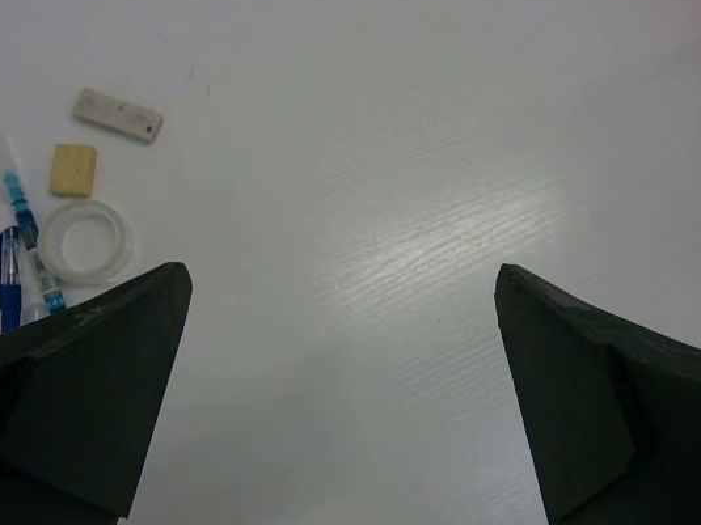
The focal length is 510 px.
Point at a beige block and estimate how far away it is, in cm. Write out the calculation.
Location: (75, 170)
Opposite edges: (70, 196), (76, 144)
Size in the image = √((76 - 70)² + (196 - 144)²) = 52 px
Real size ≈ 3.4 cm
Depth = focal length · real size / size in the image = 510 · 3.4 / 52 = 33.3 cm
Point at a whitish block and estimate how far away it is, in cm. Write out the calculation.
Location: (118, 114)
Opposite edges: (77, 100), (159, 130)
Size in the image = √((159 - 77)² + (130 - 100)²) = 87 px
Real size ≈ 5.7 cm
Depth = focal length · real size / size in the image = 510 · 5.7 / 87 = 33.4 cm
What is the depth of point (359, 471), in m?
0.315
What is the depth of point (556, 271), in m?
0.363
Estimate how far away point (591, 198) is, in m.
0.381
